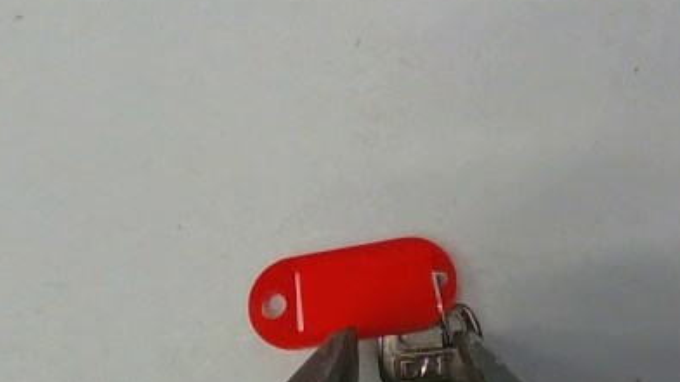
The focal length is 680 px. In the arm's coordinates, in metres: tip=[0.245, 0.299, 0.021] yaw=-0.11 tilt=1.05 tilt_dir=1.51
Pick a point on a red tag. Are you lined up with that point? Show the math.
Red tag: at (375, 287)
Where the gripper would land if lowered vertically: (405, 347)
Error right in the image ~ -0.007 m
Error up in the image ~ 0.014 m
Image right, in the arm's axes = (cos(yaw), sin(yaw)) = (cos(-0.11), sin(-0.11)) = (0.994, -0.110)
Image up, in the arm's axes = (-sin(yaw), cos(yaw)) = (0.110, 0.994)
Move = error right * image right + error up * image up = -0.007 * (0.994, -0.110) + 0.014 * (0.110, 0.994) = (-0.005, 0.015) m
Target = tip + move = (0.245, 0.299) + (-0.005, 0.015) = (0.240, 0.314) m
Distance to move = sqrt((-0.005)**2 + 0.015**2) = 0.016 m
Lined up (within 0.02 m)? 0.016 < 0.02, so yes
